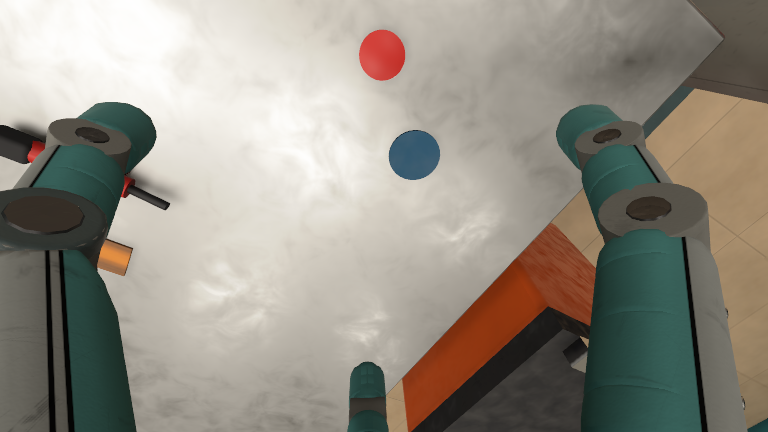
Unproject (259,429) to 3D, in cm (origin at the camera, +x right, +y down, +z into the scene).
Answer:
(-28.3, 48.5, 77.4)

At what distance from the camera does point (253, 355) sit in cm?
64.9

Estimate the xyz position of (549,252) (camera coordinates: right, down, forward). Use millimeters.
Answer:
(449, 99, 924)

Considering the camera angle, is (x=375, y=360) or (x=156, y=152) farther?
(x=375, y=360)

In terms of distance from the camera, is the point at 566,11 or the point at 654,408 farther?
the point at 566,11

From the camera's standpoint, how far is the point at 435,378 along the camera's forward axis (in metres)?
0.78

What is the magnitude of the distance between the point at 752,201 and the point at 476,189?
1.80m

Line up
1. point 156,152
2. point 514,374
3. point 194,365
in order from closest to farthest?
point 156,152
point 514,374
point 194,365

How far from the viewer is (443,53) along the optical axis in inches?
15.89

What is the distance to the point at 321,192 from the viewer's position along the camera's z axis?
48.6 cm

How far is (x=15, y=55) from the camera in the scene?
1.247 ft

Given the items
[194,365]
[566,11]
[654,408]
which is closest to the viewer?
[654,408]

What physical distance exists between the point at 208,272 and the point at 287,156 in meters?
0.24

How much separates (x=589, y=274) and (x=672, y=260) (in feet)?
3.46

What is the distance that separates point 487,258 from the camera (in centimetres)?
56.3

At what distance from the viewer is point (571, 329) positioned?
21.95 inches

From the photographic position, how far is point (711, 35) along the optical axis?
1.346 ft

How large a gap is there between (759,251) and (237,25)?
2.40m

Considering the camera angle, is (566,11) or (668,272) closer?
(668,272)

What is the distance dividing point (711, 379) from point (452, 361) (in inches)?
30.10

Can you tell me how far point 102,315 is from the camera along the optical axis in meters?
0.07

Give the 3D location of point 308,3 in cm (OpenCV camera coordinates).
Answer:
(-8.2, -23.1, 37.1)

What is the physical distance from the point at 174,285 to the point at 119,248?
0.10m
